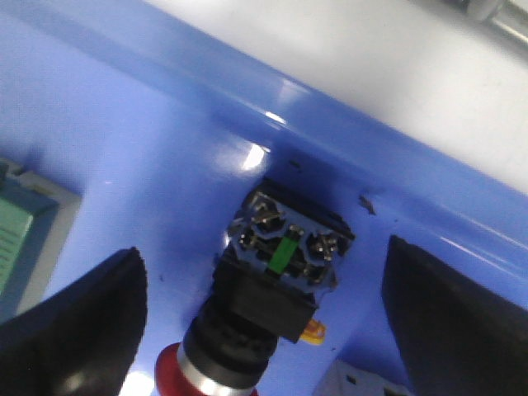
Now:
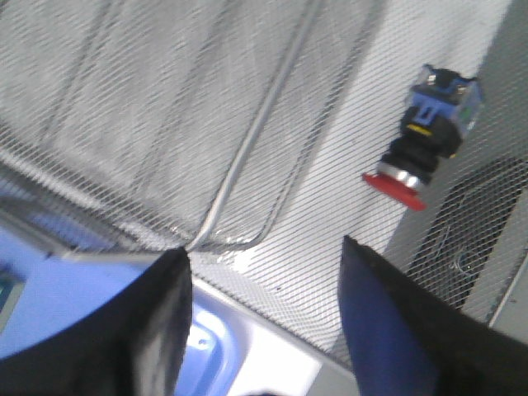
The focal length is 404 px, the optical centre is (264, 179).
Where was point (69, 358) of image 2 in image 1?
on the gripper
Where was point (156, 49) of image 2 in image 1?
out of view
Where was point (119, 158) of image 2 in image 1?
out of view
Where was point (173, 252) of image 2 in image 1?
on the gripper
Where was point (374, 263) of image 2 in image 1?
on the gripper
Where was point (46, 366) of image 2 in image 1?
on the gripper
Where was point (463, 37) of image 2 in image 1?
out of view
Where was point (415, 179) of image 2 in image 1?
moved
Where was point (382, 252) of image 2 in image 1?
out of view
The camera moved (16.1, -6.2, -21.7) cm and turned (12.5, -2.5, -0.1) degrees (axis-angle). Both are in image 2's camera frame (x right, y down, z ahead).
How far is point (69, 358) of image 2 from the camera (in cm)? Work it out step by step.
In image 1: it moves with the camera, so can't triangulate
Estimated depth ~ 6.4 cm
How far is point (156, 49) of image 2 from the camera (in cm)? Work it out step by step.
In image 1: out of view, so can't triangulate
Estimated depth ~ 35.3 cm
